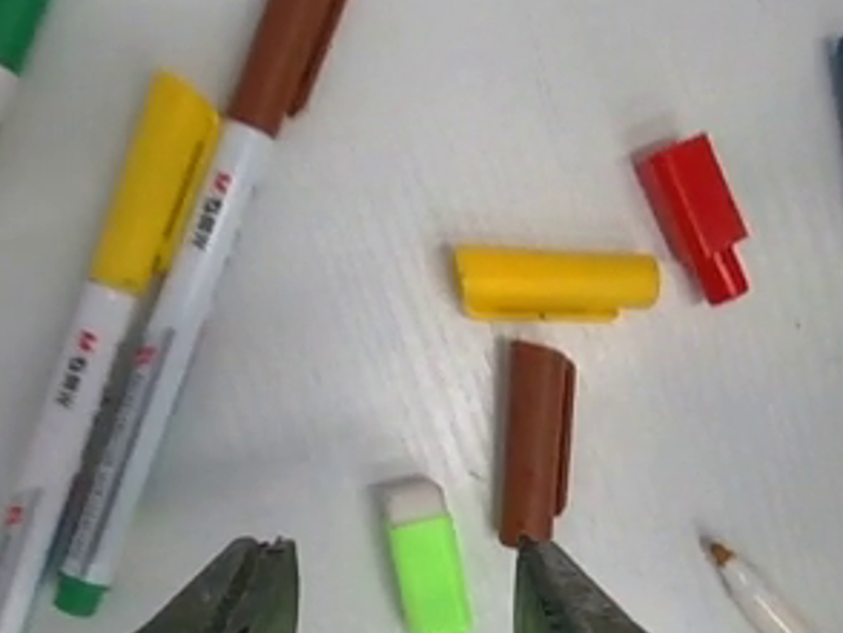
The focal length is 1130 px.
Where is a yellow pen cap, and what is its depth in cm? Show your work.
Location: (176, 130)
Edge pixels: (123, 290), (191, 86)
Span in the image = √((191 - 123)² + (290 - 86)²) = 215 px
Real span ≈ 4.0 cm
Distance from the camera = focal length · real span / span in the image = 1130 · 4.0 / 215 = 21.0 cm
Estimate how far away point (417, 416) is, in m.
0.231
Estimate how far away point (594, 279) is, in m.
0.223
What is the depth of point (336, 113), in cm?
22.3
